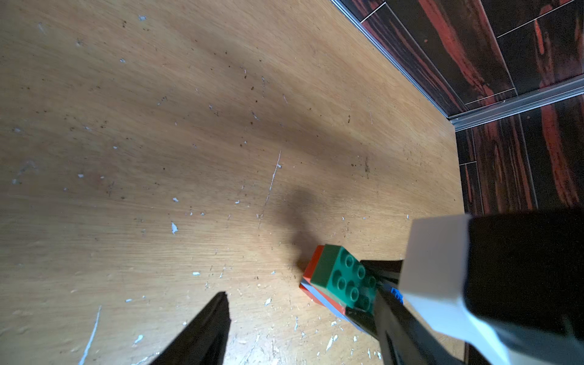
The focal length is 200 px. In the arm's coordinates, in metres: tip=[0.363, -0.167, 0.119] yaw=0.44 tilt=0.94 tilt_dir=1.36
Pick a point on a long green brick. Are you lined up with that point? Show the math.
Long green brick: pixel (339, 278)
Spot straight below the gripper: (218, 270)
Offset right in the image ≈ 0.068 m
Offset up in the image ≈ -0.002 m
Image right, in the arm's axes = (cos(yaw), sin(yaw)) = (cos(0.44), sin(0.44)) = (0.905, 0.426)
Image up, in the arm's axes = (-sin(yaw), cos(yaw)) = (-0.426, 0.905)
Move = offset right × image right + offset up × image up = 0.068 × (0.905, 0.426) + (-0.002) × (-0.426, 0.905) = (0.062, 0.027) m
Goal = tip + move = (0.363, -0.167) + (0.062, 0.027) = (0.425, -0.140) m
Length of the move = √(0.062² + 0.027²) = 0.068 m
Lined up (within 0.02 m)? 0.068 ≥ 0.02, so no
